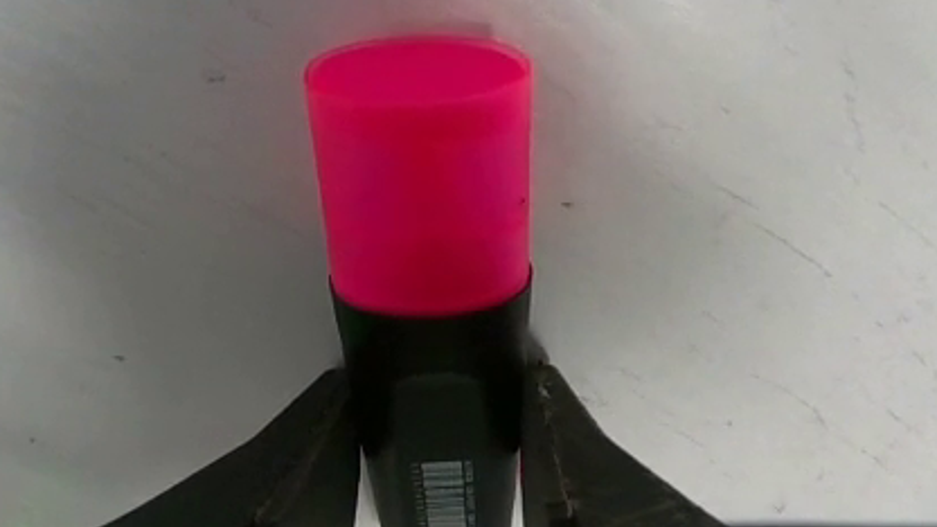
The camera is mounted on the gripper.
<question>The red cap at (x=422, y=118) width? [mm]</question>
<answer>26 millimetres.</answer>
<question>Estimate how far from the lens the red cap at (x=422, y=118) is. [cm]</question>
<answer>9.7 centimetres.</answer>
